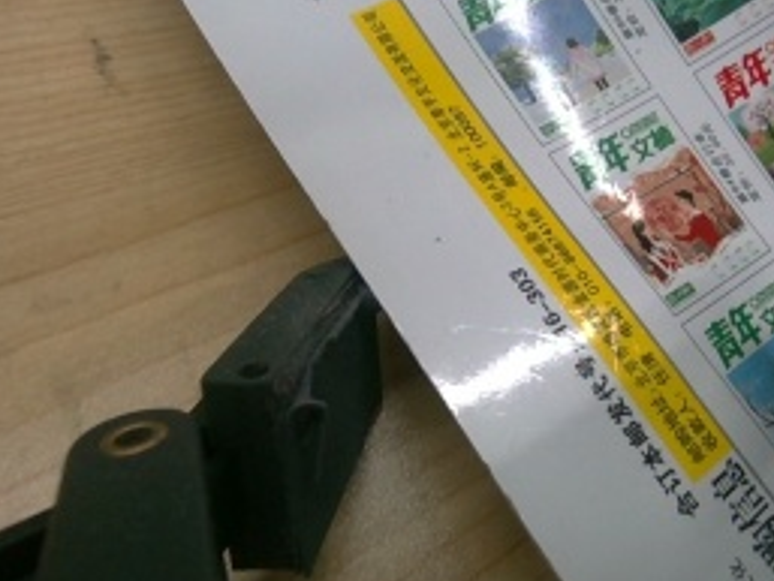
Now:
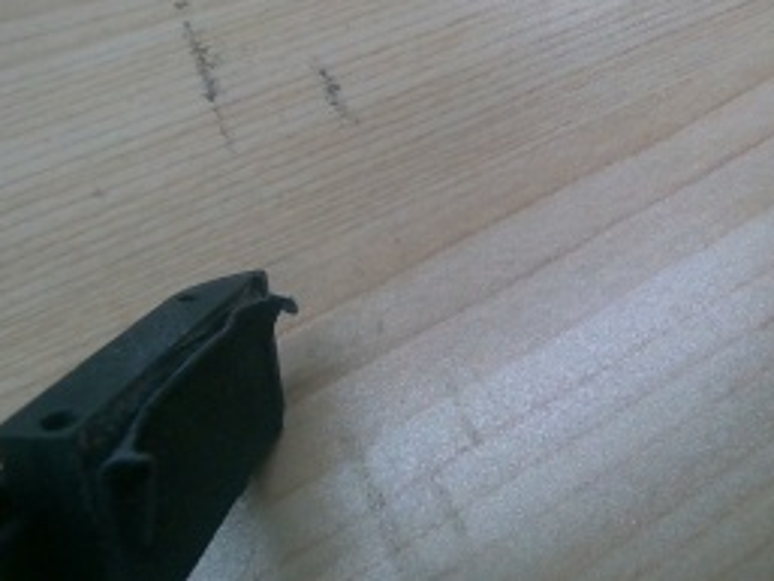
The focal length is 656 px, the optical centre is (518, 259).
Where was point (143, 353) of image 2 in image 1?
on the gripper
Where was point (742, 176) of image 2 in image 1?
hidden
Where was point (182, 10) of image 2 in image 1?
out of view
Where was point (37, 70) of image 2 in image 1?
out of view
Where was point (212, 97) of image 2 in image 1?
out of view
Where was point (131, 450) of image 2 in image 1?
on the gripper
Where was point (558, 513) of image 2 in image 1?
hidden
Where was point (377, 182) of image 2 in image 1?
[136, 151]
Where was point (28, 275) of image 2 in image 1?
out of view
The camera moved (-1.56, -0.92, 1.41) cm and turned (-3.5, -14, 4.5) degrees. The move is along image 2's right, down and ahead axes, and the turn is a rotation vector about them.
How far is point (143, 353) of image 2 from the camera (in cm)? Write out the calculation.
Same point in image 1: it moves with the camera, so can't triangulate
Estimated depth ≈ 6.7 cm
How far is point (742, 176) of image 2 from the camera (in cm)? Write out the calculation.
Same point in image 1: hidden, so can't triangulate
Estimated depth ≈ 11.7 cm
